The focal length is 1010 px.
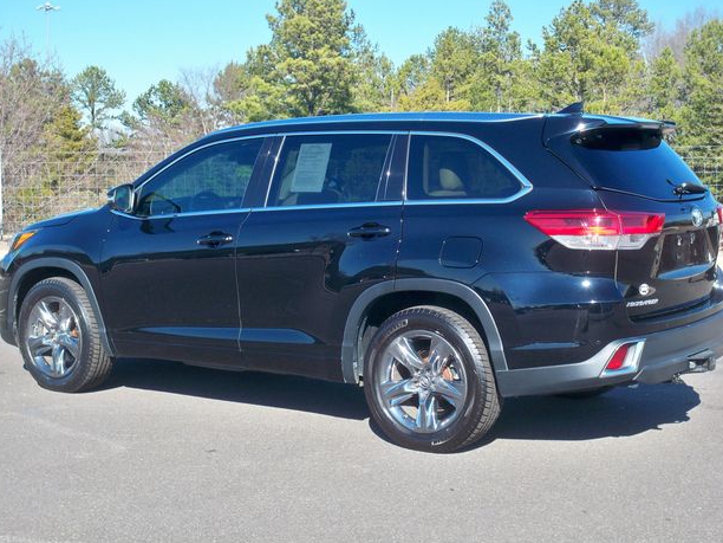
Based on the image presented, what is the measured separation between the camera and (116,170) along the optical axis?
18.1 meters

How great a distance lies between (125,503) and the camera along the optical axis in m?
4.74

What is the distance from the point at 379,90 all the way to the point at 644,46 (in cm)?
3092

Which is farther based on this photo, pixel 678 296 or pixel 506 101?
pixel 506 101

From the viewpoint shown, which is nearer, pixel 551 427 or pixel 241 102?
pixel 551 427

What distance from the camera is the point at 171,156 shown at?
6.70 metres

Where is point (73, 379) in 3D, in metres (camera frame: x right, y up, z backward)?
(-1.99, -0.74, -7.00)

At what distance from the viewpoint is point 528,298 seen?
16.9ft

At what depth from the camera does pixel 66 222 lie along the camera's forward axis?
7014mm

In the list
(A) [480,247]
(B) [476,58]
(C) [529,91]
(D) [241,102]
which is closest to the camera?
(A) [480,247]

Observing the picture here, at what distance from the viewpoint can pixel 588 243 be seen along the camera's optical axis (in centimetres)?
505

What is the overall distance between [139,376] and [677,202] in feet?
14.0

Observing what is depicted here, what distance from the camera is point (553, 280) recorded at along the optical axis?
509 centimetres

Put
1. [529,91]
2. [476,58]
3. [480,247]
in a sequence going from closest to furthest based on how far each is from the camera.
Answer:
[480,247] → [529,91] → [476,58]

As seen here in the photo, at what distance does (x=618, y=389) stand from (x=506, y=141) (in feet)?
8.31

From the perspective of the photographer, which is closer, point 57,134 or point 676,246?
point 676,246

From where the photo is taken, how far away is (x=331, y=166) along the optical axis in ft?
19.8

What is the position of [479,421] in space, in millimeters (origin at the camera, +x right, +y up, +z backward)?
(628, -802, -5398)

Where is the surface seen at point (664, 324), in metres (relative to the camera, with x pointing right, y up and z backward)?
(1.61, -0.28, -5.36)

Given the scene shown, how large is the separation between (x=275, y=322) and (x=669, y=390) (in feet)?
9.75

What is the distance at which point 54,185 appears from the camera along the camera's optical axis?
725 inches

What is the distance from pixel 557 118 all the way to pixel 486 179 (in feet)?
1.62

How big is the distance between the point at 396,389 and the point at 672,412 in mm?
2019
